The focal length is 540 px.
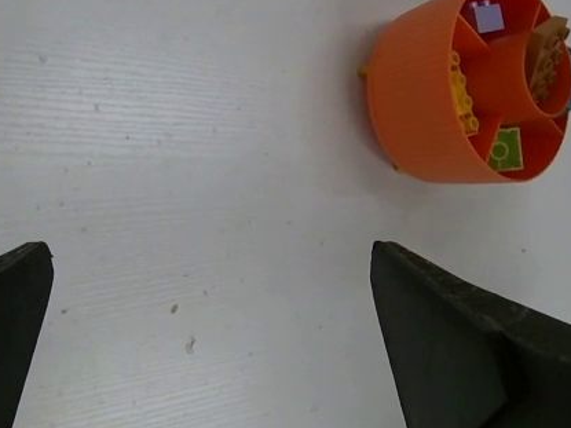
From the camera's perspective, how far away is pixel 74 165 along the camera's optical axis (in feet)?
1.01

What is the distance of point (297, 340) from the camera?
1.335ft

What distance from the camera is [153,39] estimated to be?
337 mm

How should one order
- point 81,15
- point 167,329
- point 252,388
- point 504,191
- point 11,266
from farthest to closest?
point 504,191 → point 252,388 → point 167,329 → point 81,15 → point 11,266

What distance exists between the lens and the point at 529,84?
383 mm

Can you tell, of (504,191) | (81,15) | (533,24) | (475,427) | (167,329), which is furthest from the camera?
(504,191)

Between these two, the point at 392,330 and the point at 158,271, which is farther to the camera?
the point at 158,271

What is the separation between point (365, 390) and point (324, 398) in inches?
1.70

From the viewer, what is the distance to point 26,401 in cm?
29.3

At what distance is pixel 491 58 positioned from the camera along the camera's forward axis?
387 millimetres

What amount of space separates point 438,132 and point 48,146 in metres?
0.26

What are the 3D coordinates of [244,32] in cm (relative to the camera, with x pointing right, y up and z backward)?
(-2.9, 12.9, -37.7)

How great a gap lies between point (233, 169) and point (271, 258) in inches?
2.77

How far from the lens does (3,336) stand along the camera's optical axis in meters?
0.12

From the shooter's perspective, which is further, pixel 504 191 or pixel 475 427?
pixel 504 191

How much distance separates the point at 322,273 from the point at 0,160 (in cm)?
24.3

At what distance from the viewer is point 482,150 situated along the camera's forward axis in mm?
400

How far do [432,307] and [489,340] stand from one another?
23mm

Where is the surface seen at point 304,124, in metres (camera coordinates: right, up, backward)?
(0.014, 0.068, -0.410)

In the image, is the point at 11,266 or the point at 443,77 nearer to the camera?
the point at 11,266

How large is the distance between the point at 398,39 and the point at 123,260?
0.841 ft

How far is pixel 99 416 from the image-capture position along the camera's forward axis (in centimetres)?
31.8

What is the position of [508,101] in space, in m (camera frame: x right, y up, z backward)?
(0.153, 0.078, -0.387)
